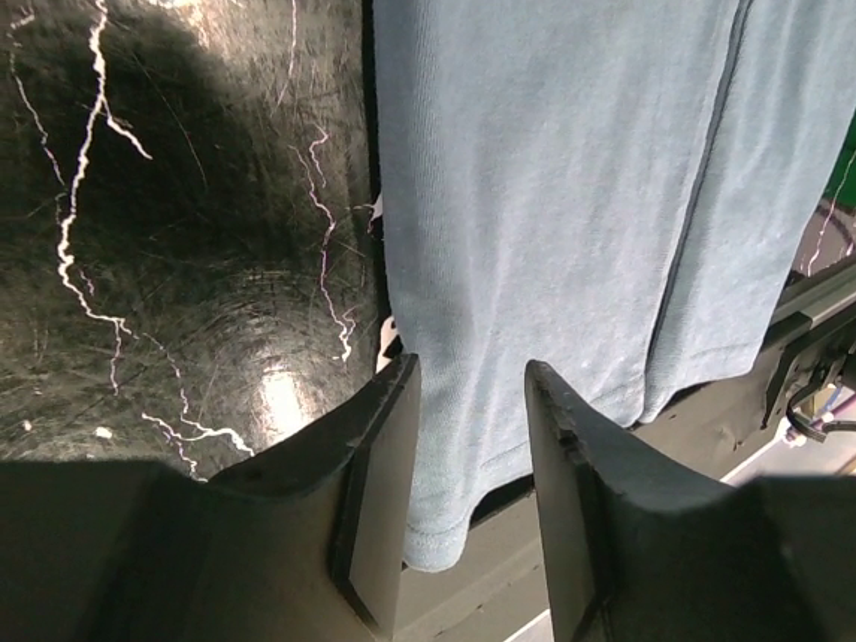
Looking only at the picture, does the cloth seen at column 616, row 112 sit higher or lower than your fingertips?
Higher.
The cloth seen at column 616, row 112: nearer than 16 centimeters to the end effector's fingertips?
Yes.
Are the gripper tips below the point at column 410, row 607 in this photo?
No.
